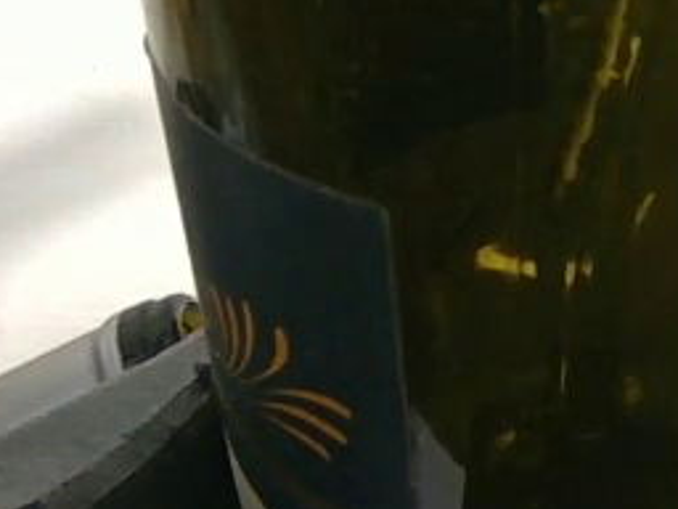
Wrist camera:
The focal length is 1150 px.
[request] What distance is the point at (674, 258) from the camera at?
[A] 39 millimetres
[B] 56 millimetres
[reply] B
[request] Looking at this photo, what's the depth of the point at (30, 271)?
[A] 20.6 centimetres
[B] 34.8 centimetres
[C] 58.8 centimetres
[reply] B
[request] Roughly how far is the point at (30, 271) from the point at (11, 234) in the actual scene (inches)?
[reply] 0.5 inches
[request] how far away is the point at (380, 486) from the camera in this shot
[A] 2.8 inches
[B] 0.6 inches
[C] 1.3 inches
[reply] A
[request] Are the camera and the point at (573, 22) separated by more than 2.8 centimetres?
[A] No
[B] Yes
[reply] B
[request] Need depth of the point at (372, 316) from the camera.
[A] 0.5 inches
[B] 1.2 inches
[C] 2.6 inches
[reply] C
